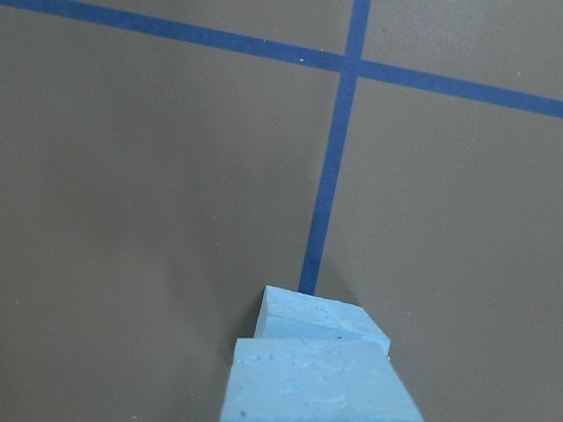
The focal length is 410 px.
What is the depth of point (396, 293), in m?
0.242
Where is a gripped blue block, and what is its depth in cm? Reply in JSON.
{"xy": [286, 380], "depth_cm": 12.5}
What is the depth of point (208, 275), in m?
0.237
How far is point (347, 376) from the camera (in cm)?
13.0
